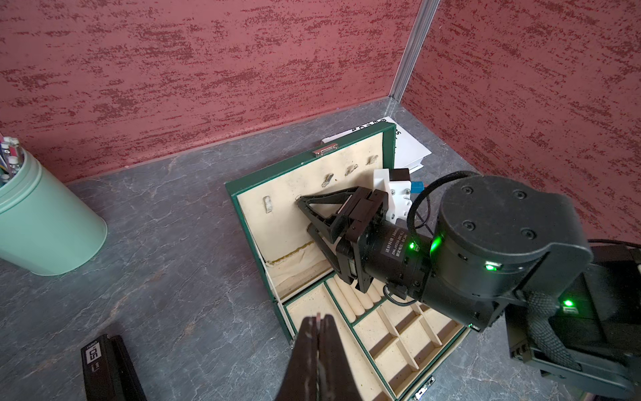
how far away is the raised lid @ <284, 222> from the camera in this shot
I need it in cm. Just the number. 28.7
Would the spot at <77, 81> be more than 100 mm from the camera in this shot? Yes.
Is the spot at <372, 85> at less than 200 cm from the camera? Yes.
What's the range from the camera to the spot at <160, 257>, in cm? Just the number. 37.8
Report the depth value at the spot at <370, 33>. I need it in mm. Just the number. 600
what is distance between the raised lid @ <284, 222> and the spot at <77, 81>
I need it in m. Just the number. 0.416
